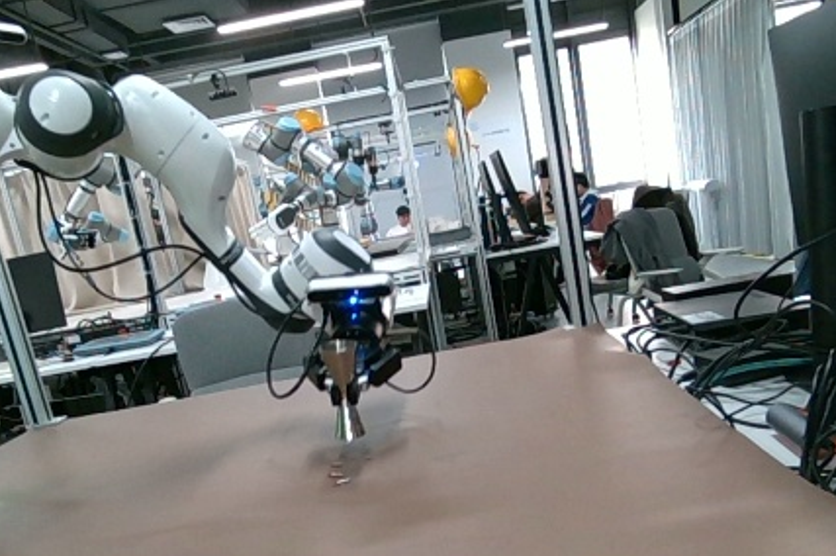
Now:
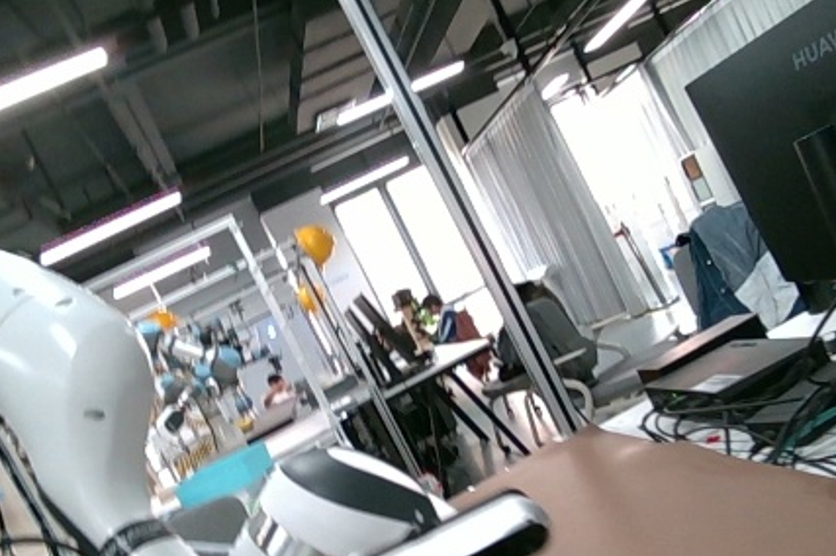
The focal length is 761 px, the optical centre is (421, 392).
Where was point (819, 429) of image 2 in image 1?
[743, 376]
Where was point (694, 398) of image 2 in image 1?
[678, 324]
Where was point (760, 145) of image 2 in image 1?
[804, 107]
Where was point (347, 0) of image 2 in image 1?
out of view
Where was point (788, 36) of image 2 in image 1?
out of view
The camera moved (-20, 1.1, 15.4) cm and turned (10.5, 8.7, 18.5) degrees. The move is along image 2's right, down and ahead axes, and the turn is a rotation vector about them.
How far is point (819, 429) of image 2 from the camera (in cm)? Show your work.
Same point in image 1: (743, 376)
Lens distortion: small
Without the rotation = (743, 376) rotated by (-10.5, -8.7, -18.5) degrees = (617, 432)
Parallax in x = 617 - 819 = -202 px
Pixels from centre = 617 - 421 = 196 px
Depth = (focal length * move right - pixels from centre * move ahead) / parallax = (761 * (-20) - 196 * 15.4) / (-202) = (-15220 - 3018.4) / (-202) = -18238.4 / (-202) = 90.3 cm
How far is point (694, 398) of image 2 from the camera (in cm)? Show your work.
Same point in image 1: (678, 324)
Lens distortion: small
Without the rotation = (678, 324) rotated by (-10.5, -8.7, -18.5) degrees = (544, 405)
Parallax in x = 544 - 694 = -150 px
Pixels from centre = 544 - 421 = 123 px
Depth = (focal length * move right - pixels from centre * move ahead) / parallax = (761 * (-20) - 123 * 15.4) / (-150) = (-15220 - 1894.2) / (-150) = -17114.2 / (-150) = 114.1 cm
